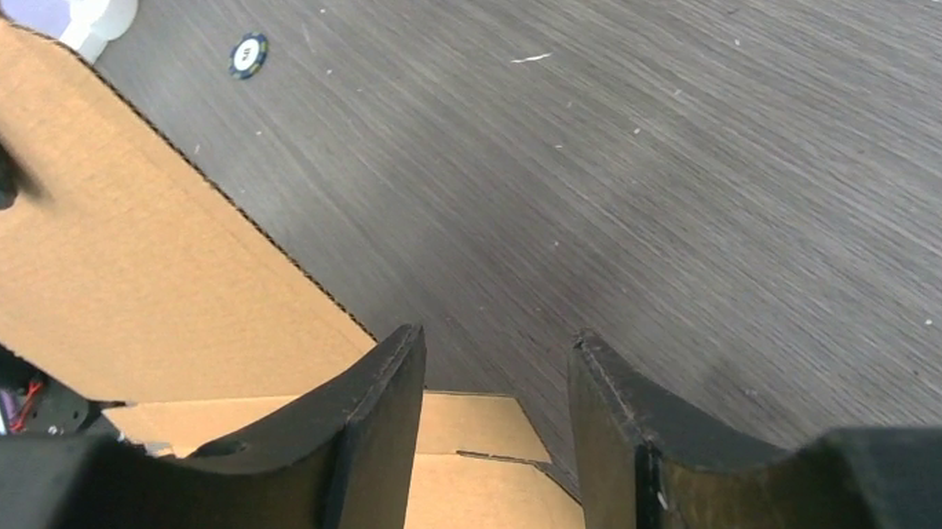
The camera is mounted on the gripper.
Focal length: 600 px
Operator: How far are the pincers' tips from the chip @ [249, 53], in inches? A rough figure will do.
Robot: 16 inches
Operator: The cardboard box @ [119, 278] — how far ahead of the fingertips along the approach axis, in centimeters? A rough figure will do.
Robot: 3 centimeters
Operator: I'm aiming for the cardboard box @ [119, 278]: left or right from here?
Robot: Left
